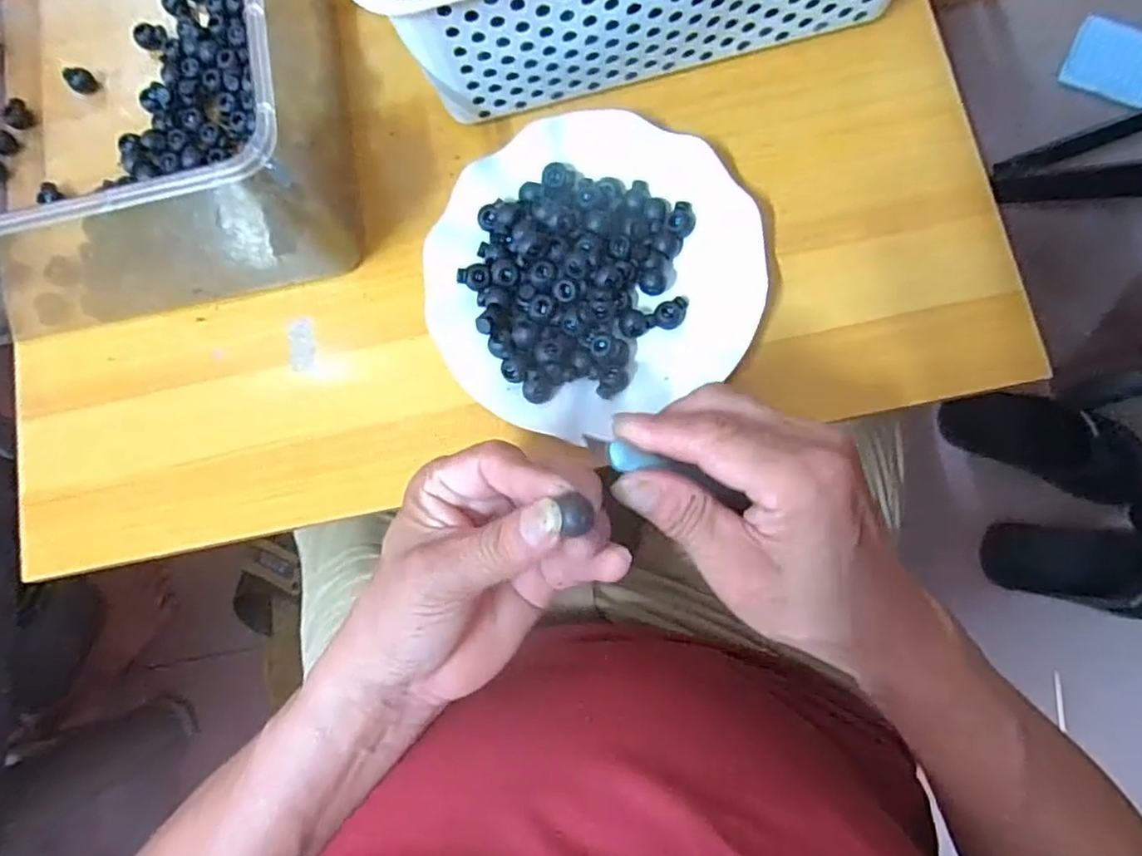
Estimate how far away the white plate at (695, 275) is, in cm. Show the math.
Opposite edges: (423, 277), (769, 277)
Actual size ≈ 19.6 cm
Size in pixels = 769 - 423 = 346 px
Focal length ≈ 650 px
Distance = focal length × actual size / size in pixels = 650 × 19.6 / 346 = 36.8 cm
